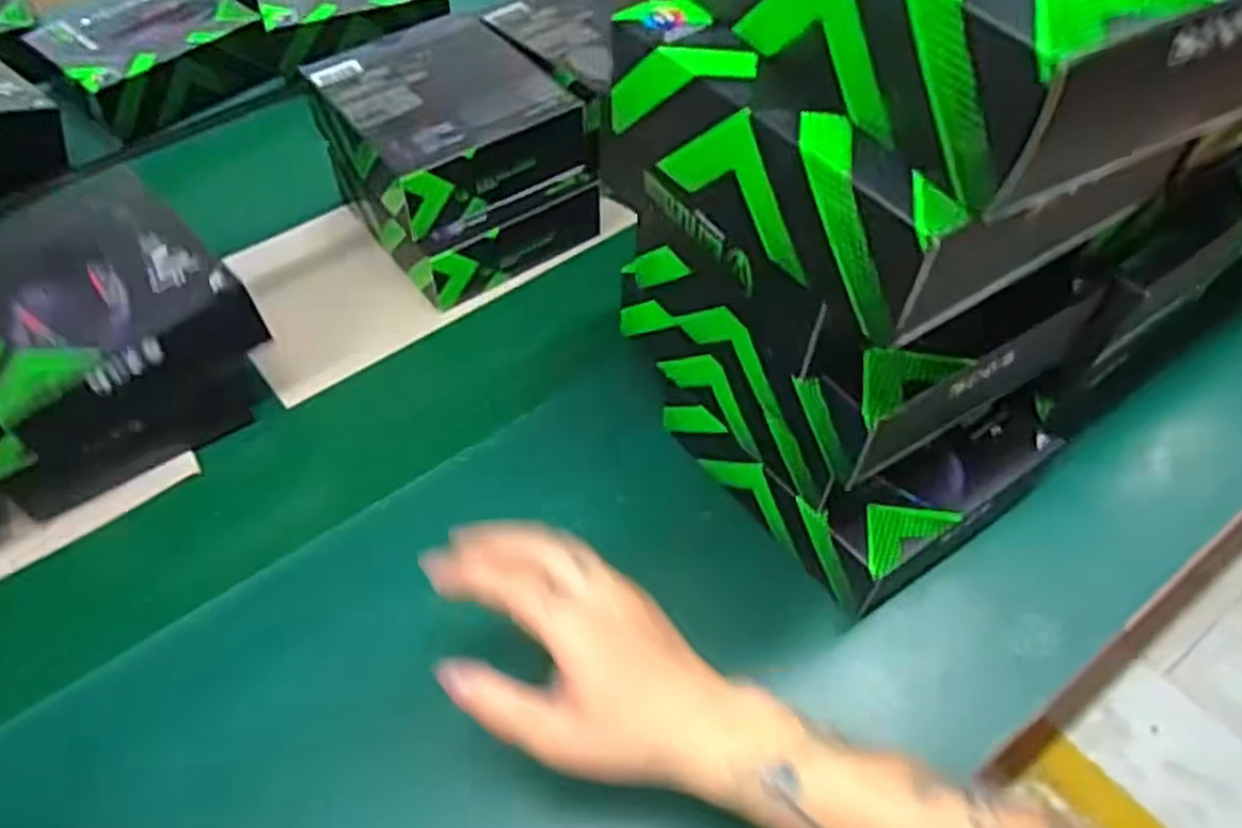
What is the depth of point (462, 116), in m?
0.613
